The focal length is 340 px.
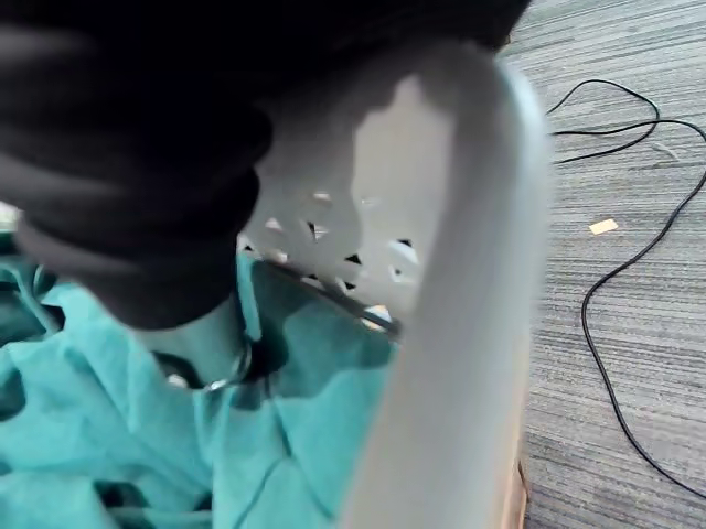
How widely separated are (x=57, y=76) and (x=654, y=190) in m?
0.795

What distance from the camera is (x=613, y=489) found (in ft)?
1.355

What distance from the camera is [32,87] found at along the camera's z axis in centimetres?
7.3

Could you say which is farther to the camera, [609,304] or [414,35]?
[609,304]

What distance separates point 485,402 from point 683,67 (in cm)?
103.4

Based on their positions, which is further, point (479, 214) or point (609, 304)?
point (609, 304)

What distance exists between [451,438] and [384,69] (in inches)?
3.97

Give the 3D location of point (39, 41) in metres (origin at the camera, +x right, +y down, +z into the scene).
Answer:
(-0.061, -0.048, 0.067)

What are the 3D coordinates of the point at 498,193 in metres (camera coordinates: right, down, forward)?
(0.040, -0.024, 0.092)

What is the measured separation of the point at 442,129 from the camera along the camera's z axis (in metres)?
0.102

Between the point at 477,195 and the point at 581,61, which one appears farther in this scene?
the point at 581,61

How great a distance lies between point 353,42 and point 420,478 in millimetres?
115

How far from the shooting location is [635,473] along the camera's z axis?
0.412 m

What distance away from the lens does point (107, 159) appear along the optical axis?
0.086 meters

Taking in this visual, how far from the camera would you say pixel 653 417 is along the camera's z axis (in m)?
0.433

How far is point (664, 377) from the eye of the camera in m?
0.449

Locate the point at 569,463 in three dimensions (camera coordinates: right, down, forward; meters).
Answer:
(0.288, 0.230, 0.444)

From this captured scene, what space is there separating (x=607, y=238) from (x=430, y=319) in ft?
2.125

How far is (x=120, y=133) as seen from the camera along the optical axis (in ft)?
0.273

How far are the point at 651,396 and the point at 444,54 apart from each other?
549mm

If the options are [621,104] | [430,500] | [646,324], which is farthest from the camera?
[621,104]

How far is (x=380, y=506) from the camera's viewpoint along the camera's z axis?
8.7cm

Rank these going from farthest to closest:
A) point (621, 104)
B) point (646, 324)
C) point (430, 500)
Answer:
point (621, 104) > point (646, 324) > point (430, 500)
